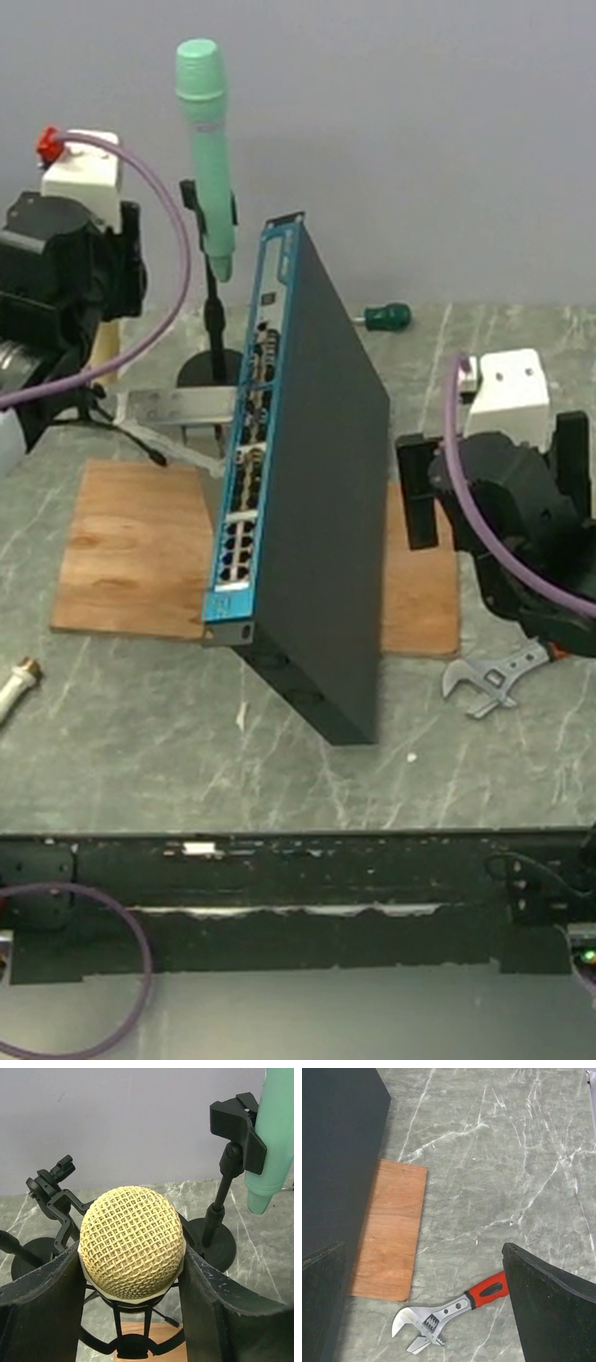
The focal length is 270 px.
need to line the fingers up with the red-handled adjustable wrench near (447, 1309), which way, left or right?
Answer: right
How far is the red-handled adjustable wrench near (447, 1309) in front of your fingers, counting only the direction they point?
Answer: 66mm
